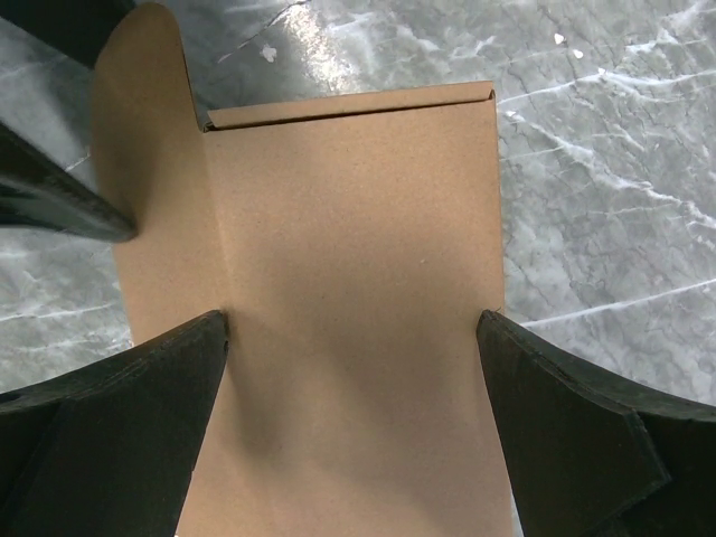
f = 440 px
- camera to the plain brown cardboard paper box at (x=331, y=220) distance pls
I need it in mm. Reply in plain English.
- The camera sees the plain brown cardboard paper box at a depth of 142 mm.
